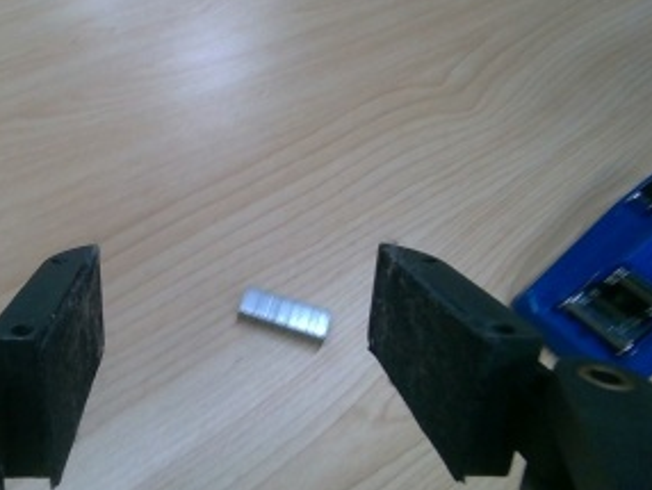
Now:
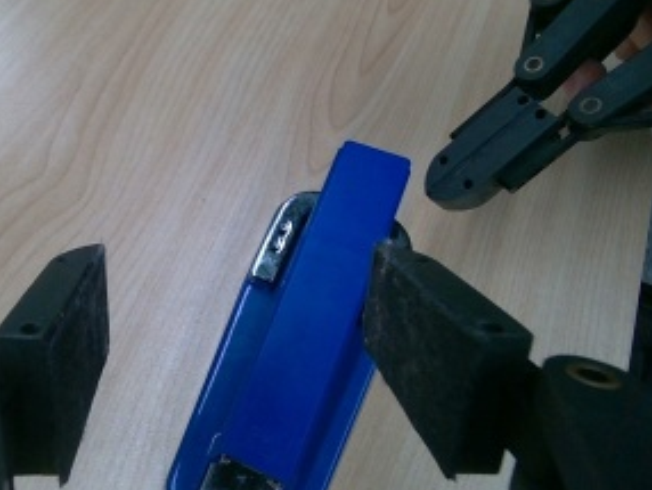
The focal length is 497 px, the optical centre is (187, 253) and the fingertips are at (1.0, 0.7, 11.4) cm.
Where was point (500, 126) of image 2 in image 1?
out of view
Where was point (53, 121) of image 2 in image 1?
[455, 57]
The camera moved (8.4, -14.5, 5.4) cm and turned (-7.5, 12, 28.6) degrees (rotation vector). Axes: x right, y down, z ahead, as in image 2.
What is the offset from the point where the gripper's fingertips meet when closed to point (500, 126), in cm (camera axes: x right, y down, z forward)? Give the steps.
In image 1: out of view, so can't triangulate
Estimated depth ≈ 15.2 cm
Right of the camera = (x − centre x) × depth / focal length = (500 − 187) × 15.2 / 497 = 9.6 cm
Down from the camera = (y − centre y) × depth / focal length = (126 − 253) × 15.2 / 497 = -3.9 cm
From the fingertips = (right, down, depth) − fingertips = (9.6, -3.9, 15.2) − (1.0, 0.7, 11.4) = (8.6, -4.6, 3.8) cm
Between the fingers? no
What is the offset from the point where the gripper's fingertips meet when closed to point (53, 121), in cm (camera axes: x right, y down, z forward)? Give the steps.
In image 1: (455, 57)
Lens distortion: small
With the camera's turn undone = (455, 57) rotated by (7.5, -12, -28.6) degrees = (212, -88)
Parallax in y = -88 − 121 = -209 px
Pixels from centre = -88 − 253 = -341 px
Depth = (focal length × move down − pixels from centre × move ahead) / parallax = (497 × (-14.5) − (-341) × 5.4) / (-209) = (-7206.5 − (-1841.4)) / (-209) = -5365.1 / (-209) = 25.7 cm
Right of the camera = (x − centre x) × depth / focal length = (53 − 187) × 25.7 / 497 = -6.9 cm
Down from the camera = (y − centre y) × depth / focal length = (121 − 253) × 25.7 / 497 = -6.8 cm
From the fingertips = (right, down, depth) − fingertips = (-6.9, -6.8, 25.7) − (1.0, 0.7, 11.4) = (-7.9, -7.5, 14.3) cm
Between the fingers? no
